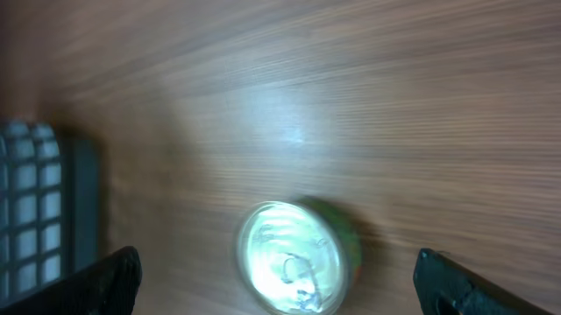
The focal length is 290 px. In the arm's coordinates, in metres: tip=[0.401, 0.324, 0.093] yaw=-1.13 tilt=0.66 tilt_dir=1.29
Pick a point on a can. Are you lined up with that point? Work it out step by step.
Can: at (299, 258)
Going straight down, the gripper lands at: (360, 209)
Offset right in the picture ≈ -0.028 m
Offset up in the picture ≈ -0.028 m
Picture right, in the arm's axes = (cos(yaw), sin(yaw)) = (cos(-1.13), sin(-1.13)) = (0.427, -0.904)
Picture up, in the arm's axes = (-sin(yaw), cos(yaw)) = (0.904, 0.427)
Move = offset right × picture right + offset up × picture up = -0.028 × (0.427, -0.904) + (-0.028) × (0.904, 0.427) = (-0.037, 0.013) m
New position = tip + move = (0.401, 0.324) + (-0.037, 0.013) = (0.364, 0.337) m
Length of the move = √((-0.037)² + 0.013²) = 0.039 m
Lined up (within 0.02 m)? 0.039 ≥ 0.02, so no
